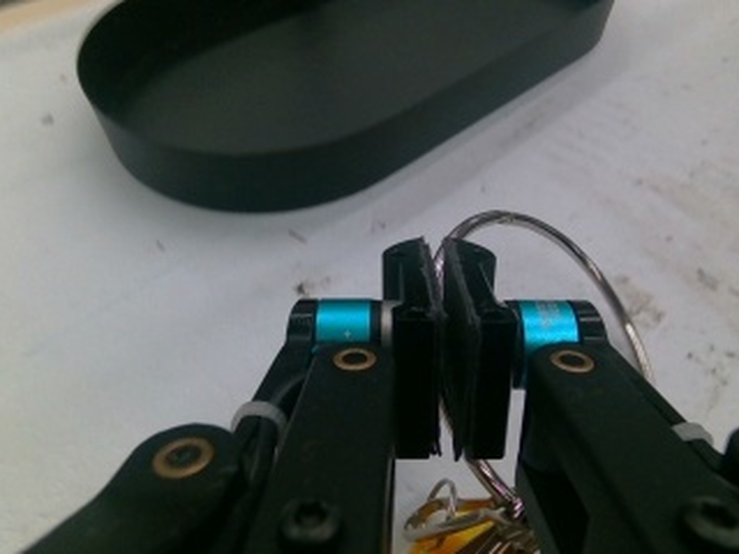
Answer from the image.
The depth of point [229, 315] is 17.1 centimetres.
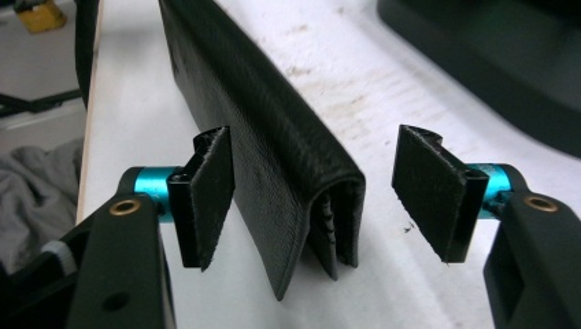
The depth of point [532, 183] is 16.7 centimetres.
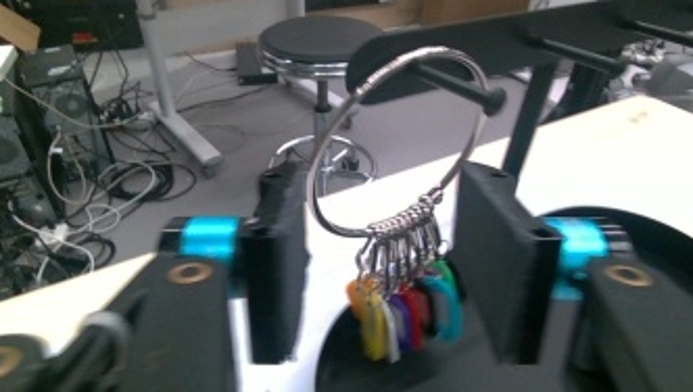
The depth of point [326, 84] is 119.1 centimetres.
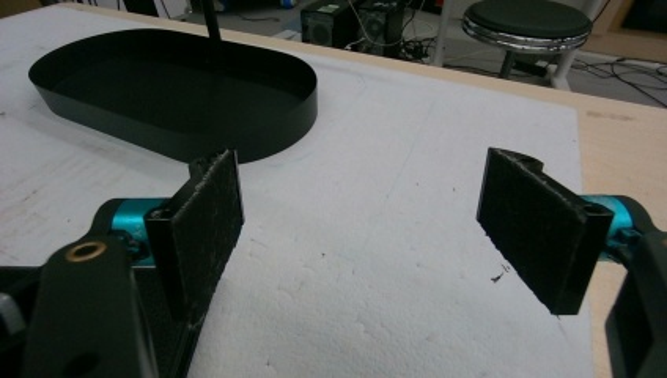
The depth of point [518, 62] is 186.8 centimetres.
